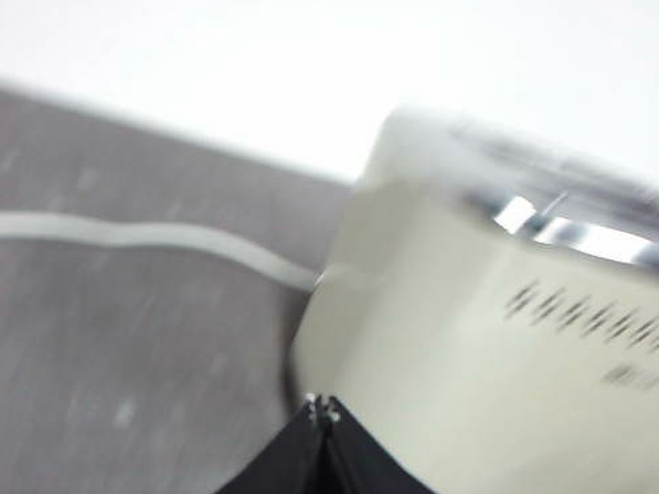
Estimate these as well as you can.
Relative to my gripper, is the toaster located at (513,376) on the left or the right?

right

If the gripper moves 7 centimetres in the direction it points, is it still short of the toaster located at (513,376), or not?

Yes.

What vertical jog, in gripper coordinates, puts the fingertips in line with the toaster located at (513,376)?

Down by 5.9 centimetres.

